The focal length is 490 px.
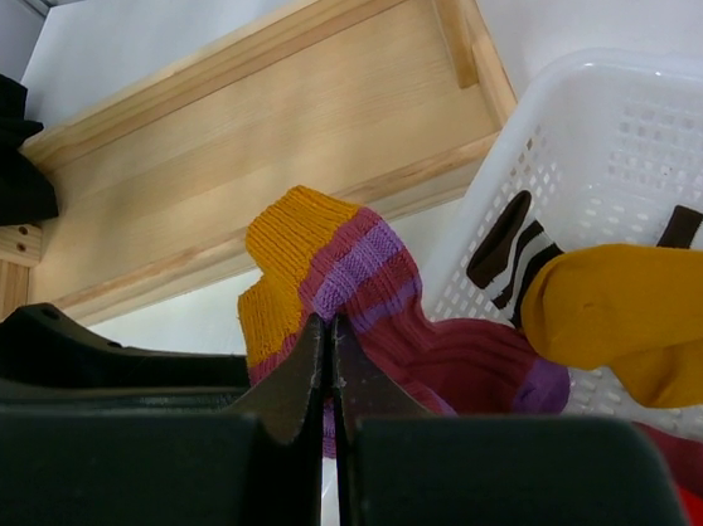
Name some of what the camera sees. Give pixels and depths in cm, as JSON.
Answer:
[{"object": "maroon sock", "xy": [349, 269], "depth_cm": 14.2}, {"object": "brown-striped sock", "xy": [500, 239], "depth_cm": 31.2}, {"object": "white basket", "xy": [639, 95], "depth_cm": 29.0}, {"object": "mustard sock", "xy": [639, 306], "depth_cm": 29.7}]

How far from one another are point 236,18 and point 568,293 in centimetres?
49.2

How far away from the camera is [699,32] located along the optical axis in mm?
377

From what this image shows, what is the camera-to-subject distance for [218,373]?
0.190 meters

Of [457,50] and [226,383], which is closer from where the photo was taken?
[226,383]

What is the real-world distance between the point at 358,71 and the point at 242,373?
1.223 ft

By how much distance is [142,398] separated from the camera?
142mm

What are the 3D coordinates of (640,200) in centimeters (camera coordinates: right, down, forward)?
(20.3, -4.4, 35.0)

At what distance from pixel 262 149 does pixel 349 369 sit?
425 mm

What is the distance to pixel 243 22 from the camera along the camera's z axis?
57.0 centimetres

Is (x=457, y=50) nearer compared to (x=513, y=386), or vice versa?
(x=513, y=386)

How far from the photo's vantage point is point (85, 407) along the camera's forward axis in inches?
5.31

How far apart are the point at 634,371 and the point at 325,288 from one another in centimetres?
25.3

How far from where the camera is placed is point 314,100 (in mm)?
487

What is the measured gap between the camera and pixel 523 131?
29.4 centimetres

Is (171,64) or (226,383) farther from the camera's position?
(171,64)

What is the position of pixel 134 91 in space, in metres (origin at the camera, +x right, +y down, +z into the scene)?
(-0.238, -0.189, 0.527)

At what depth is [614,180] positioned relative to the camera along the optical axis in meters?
0.353
